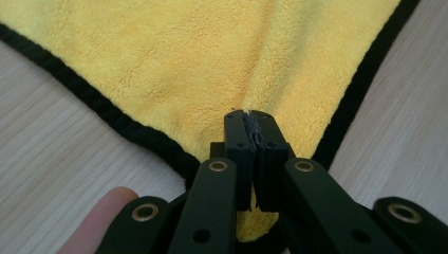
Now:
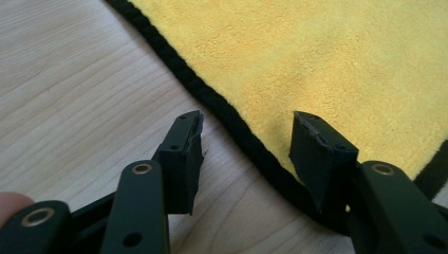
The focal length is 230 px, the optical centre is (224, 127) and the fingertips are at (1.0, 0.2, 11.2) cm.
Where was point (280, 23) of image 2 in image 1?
[203, 37]
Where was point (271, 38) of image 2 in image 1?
[195, 55]
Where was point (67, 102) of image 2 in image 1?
out of view
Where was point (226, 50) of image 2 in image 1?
[149, 75]
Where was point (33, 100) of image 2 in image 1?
out of view
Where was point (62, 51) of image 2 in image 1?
out of view
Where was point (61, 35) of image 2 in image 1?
out of view
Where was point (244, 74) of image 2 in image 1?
[172, 99]
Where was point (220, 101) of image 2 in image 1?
[149, 133]
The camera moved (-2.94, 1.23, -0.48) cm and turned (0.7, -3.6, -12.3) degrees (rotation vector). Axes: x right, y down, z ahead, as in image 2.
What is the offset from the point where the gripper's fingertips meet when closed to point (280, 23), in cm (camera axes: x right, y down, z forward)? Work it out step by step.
Match in image 1: (203, 37)
Lens distortion: small
With the camera's turn undone = (203, 37) rotated by (-0.7, 3.6, 12.3) degrees = (237, 39)
Shift in x = 237 - 280 = -43 px
Pixels from centre = 237 - 224 = 13 px
Depth = (focal length * move right - pixels from centre * move ahead) / shift = (230 * (-2.94) - 13 * (-0.48)) / (-43) = (-676.2 - (-6.24)) / (-43) = -669.96 / (-43) = 15.6 cm
Right of the camera = (x - centre x) * depth / focal length = (280 - 224) * 15.6 / 230 = 3.8 cm
Down from the camera = (y - centre y) * depth / focal length = (23 - 127) * 15.6 / 230 = -7.1 cm
Offset = (right, down, depth) - fingertips = (3.8, -7.1, 15.6) - (1.0, 0.2, 11.2) = (2.8, -7.3, 4.4) cm
Between the fingers? no
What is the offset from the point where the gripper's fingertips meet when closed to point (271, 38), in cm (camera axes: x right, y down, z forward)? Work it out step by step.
Match in image 1: (195, 55)
Lens distortion: small
With the camera's turn undone = (195, 55) rotated by (-0.7, 3.6, 12.3) degrees = (225, 55)
Shift in x = 225 - 271 = -46 px
Pixels from centre = 225 - 224 = 1 px
Depth = (focal length * move right - pixels from centre * move ahead) / shift = (230 * (-2.94) - 1 * (-0.48)) / (-46) = (-676.2 - (-0.48)) / (-46) = -675.72 / (-46) = 14.7 cm
Right of the camera = (x - centre x) * depth / focal length = (271 - 224) * 14.7 / 230 = 3.0 cm
Down from the camera = (y - centre y) * depth / focal length = (38 - 127) * 14.7 / 230 = -5.7 cm
Offset = (right, down, depth) - fingertips = (3.0, -5.7, 14.7) - (1.0, 0.2, 11.2) = (2.0, -5.9, 3.5) cm
Between the fingers? no
